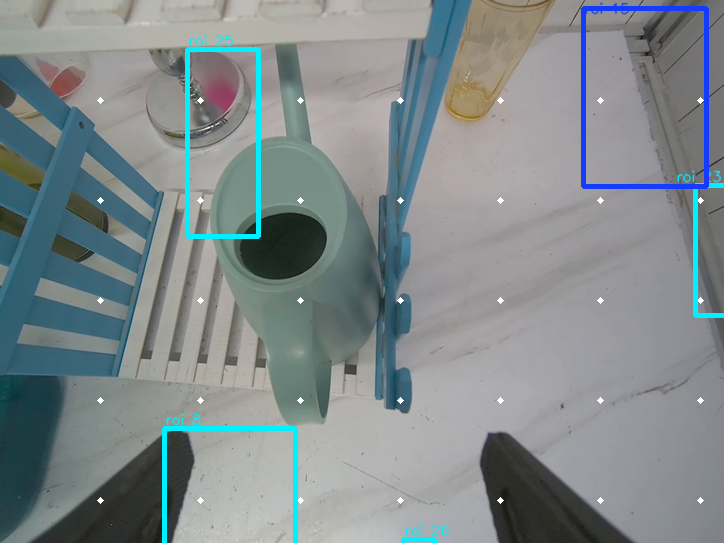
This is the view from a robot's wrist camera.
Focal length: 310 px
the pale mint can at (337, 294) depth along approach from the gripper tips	10.0 cm.
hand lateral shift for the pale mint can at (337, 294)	Left: 0.3 cm.
